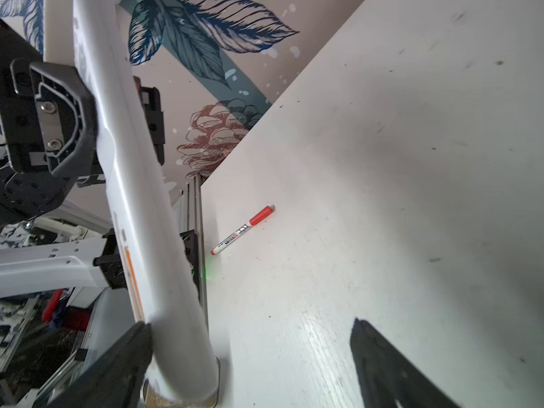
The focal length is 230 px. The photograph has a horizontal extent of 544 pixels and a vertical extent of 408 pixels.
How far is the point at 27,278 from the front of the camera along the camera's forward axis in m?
0.286

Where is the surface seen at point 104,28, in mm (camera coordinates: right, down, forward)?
(-77, -75, 97)

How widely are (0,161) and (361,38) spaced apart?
1.729 feet

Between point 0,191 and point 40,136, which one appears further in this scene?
point 0,191

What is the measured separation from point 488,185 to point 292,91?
1.241ft

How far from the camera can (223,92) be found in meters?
0.543

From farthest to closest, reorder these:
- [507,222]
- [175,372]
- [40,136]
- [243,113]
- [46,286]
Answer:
[243,113] → [46,286] → [507,222] → [40,136] → [175,372]

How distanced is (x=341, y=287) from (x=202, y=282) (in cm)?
25.4

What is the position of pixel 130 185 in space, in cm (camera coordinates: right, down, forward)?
(-6.0, -0.7, 9.3)

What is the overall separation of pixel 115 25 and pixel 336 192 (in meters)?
0.255

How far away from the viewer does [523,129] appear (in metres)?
0.201

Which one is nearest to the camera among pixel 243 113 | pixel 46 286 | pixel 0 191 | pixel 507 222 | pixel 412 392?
pixel 412 392

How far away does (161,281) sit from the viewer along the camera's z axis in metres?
0.092

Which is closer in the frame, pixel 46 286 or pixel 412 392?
pixel 412 392

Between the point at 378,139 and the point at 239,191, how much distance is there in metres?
0.256

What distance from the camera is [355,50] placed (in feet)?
1.318

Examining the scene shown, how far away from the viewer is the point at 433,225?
0.211 meters

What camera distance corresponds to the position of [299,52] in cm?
54.2

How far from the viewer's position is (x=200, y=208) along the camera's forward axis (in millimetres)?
538

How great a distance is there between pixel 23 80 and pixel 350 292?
291mm

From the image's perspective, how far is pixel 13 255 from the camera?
0.296m

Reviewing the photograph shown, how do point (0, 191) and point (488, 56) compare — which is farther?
point (488, 56)

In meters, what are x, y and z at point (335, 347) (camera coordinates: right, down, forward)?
(0.056, 0.123, 0.217)
